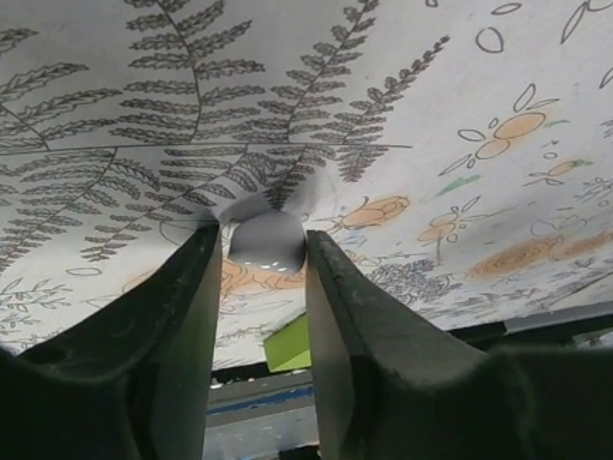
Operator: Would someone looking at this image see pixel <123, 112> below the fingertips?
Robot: no
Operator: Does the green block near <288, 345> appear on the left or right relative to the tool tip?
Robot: right
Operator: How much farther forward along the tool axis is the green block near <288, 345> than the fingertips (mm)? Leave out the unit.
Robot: 19
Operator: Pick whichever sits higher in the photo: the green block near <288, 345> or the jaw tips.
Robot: the jaw tips
